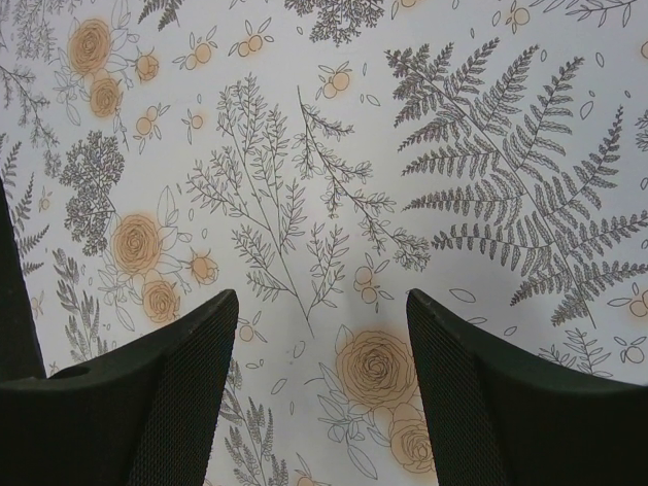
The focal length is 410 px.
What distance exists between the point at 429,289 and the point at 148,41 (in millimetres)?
238

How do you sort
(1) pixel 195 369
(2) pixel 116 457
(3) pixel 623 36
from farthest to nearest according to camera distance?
(3) pixel 623 36 → (1) pixel 195 369 → (2) pixel 116 457

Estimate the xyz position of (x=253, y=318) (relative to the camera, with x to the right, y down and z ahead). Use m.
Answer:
(-0.040, 0.043, 0.231)

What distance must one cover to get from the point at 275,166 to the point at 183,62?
0.097 meters

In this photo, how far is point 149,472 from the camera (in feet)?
0.253

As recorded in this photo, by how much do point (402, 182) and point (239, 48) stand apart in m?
0.129

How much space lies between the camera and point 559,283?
17.9 centimetres

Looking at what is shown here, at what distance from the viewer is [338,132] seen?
218 mm

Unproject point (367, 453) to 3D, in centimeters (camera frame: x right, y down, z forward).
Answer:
(2.2, 10.8, 20.6)

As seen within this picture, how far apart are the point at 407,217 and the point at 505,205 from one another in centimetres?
4.6

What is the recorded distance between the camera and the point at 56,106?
293mm

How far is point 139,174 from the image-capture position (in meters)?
0.264

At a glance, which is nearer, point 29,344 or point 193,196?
point 193,196

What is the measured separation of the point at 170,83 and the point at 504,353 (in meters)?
0.253

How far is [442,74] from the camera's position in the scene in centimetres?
20.0

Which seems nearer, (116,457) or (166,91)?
(116,457)

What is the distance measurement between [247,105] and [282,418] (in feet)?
0.591

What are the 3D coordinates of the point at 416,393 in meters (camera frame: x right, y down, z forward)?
(0.046, 0.075, 0.199)

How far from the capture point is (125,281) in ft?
0.868

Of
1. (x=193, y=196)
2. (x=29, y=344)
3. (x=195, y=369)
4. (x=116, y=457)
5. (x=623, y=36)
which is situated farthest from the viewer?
(x=29, y=344)

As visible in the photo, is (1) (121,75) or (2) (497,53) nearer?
(2) (497,53)

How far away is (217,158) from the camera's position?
24.3cm

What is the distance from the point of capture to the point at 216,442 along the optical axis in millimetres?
236
